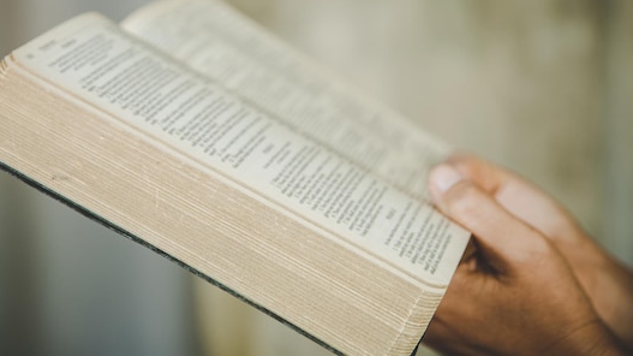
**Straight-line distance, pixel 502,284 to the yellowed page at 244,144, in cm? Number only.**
13.4

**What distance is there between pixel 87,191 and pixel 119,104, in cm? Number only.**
3.7

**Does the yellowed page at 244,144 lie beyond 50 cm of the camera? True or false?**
False

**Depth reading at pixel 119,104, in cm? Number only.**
32.2

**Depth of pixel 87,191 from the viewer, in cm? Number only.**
31.8

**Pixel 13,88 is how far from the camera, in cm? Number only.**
31.7

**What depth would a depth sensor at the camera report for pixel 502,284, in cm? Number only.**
36.1

